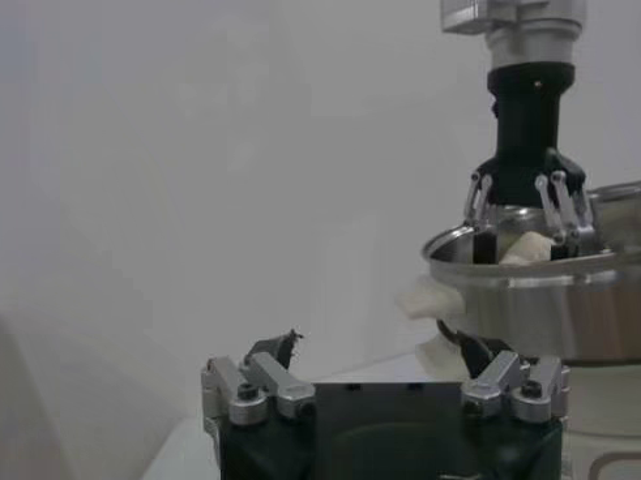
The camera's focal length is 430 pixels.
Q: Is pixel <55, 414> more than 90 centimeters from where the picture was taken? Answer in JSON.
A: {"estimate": false}
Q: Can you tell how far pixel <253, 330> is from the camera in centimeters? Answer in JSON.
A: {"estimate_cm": 70.3}
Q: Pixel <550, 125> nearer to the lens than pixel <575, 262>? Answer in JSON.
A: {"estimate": false}
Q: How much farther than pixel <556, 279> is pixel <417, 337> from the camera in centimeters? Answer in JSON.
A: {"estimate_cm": 46.1}
